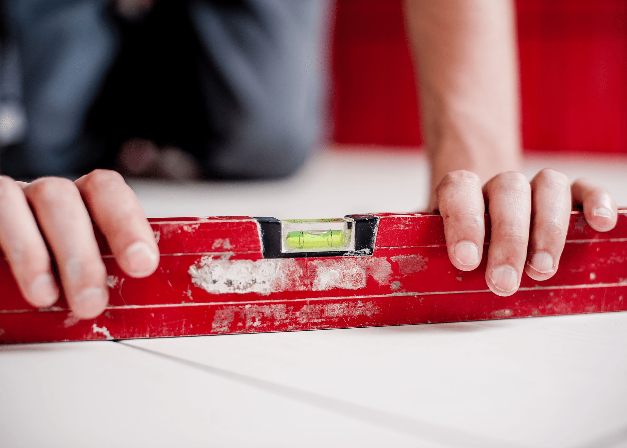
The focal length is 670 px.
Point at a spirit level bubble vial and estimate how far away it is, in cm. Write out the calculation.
Position in the image: (318, 236)
Opposite edges: (262, 238), (375, 233)
Span in the image = √((375 - 262)² + (238 - 233)²) = 113 px
Actual span ≈ 4.8 cm
Depth = focal length · actual span / span in the image = 670 · 4.8 / 113 = 28.5 cm
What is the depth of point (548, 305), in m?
0.310
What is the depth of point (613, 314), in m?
0.314
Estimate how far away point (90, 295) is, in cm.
25.3
